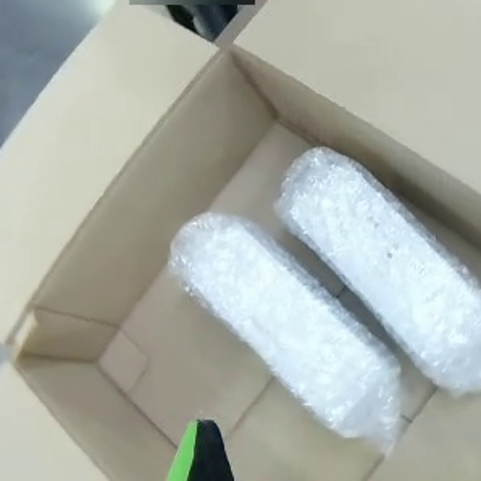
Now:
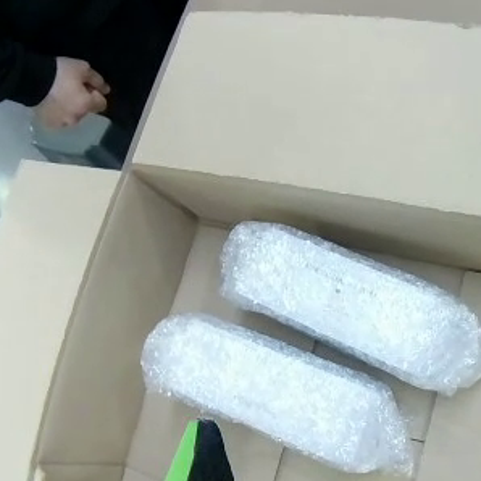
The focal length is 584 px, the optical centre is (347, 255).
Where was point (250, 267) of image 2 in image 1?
[313, 197]
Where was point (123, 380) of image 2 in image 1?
[147, 248]
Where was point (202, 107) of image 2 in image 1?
[324, 15]
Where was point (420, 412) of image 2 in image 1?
[418, 392]
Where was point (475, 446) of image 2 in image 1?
[455, 446]
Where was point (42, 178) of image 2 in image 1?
[136, 23]
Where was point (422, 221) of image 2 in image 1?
out of view
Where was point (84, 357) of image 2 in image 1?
[116, 218]
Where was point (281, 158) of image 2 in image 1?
[386, 102]
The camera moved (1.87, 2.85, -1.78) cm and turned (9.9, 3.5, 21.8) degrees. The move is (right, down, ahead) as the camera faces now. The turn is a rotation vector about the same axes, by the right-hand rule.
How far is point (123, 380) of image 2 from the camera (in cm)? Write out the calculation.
Same point in image 1: (147, 248)
Lens distortion: too large to triangulate
Estimated depth ≈ 40.3 cm
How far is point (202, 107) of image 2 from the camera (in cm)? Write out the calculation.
Same point in image 1: (324, 15)
Lens distortion: too large to triangulate
Estimated depth ≈ 36.3 cm
